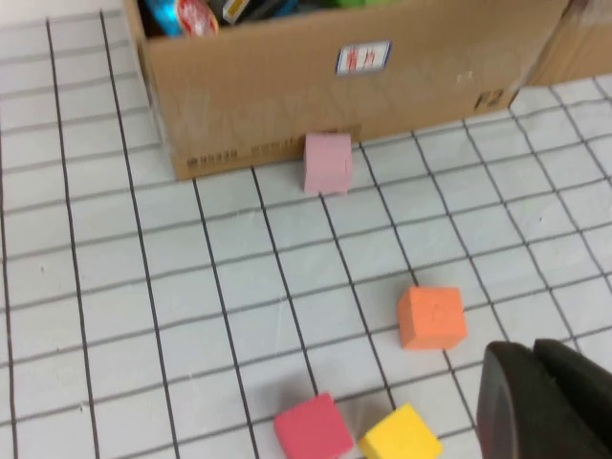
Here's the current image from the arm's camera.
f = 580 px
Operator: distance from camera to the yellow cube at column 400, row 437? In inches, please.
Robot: 14.0 inches.
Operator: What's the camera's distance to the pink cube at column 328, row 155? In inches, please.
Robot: Estimated at 17.7 inches.
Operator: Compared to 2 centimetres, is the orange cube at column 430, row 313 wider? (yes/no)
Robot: Yes
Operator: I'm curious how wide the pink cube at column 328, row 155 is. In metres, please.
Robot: That'd be about 0.036 metres.
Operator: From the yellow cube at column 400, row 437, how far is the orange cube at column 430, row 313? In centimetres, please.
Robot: 8.3 centimetres or so.
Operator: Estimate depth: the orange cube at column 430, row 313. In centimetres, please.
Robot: I'd estimate 38.9 centimetres.
